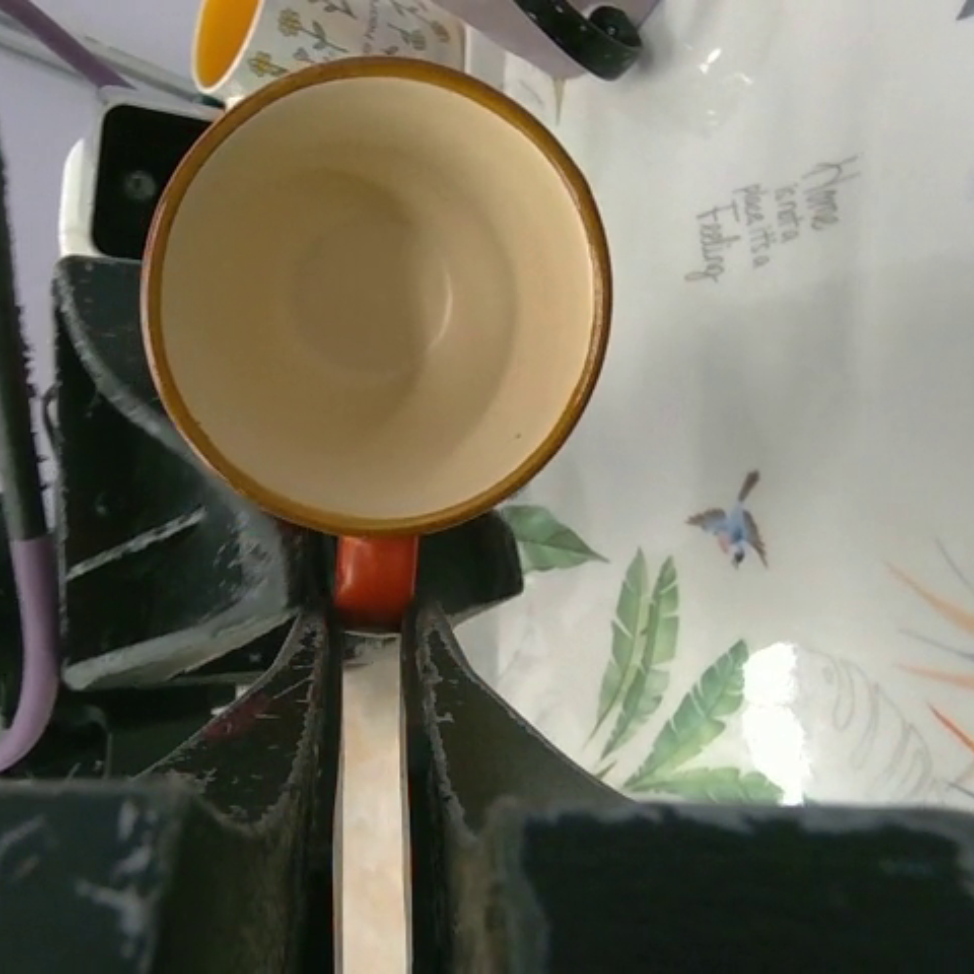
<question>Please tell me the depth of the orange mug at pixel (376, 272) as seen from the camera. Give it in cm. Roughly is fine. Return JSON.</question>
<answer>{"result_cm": 13}</answer>
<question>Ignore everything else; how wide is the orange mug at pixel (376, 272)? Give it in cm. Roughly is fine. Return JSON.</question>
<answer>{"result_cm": 6}</answer>
